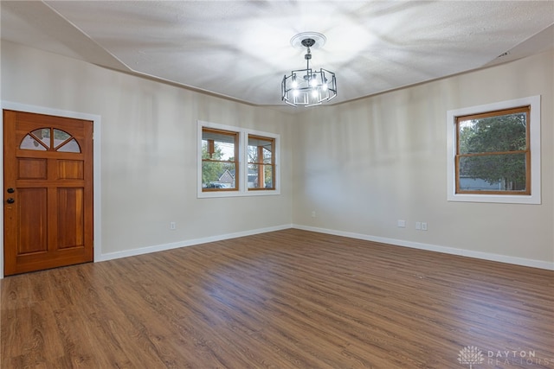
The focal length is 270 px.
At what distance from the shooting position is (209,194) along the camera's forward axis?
5172 mm

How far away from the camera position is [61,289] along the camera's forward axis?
290 cm

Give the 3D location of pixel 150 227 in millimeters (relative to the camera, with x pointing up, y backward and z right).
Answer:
(-702, -4410, -2056)

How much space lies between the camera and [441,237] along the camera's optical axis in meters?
4.37

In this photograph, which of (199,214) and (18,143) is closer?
(18,143)

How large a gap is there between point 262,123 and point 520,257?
4.93 metres

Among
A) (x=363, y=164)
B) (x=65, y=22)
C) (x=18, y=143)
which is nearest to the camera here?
(x=65, y=22)

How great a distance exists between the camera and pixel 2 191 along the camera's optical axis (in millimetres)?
3211

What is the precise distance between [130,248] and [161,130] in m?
1.96

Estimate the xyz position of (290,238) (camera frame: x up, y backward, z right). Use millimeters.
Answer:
(-1085, -5414, 267)

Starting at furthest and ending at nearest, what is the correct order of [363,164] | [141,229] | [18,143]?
1. [363,164]
2. [141,229]
3. [18,143]

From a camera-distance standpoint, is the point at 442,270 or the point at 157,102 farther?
the point at 157,102

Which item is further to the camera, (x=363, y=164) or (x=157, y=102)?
(x=363, y=164)

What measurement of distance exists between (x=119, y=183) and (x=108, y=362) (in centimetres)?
294

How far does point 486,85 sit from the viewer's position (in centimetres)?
392

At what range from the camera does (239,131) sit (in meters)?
5.63

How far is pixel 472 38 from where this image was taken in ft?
9.50

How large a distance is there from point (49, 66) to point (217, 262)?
3402mm

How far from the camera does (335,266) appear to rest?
3.65 metres

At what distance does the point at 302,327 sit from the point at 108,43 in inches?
137

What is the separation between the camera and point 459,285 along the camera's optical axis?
294cm

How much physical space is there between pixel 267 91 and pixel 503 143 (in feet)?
11.9

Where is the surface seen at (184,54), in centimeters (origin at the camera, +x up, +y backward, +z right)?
(156, -326, -110)
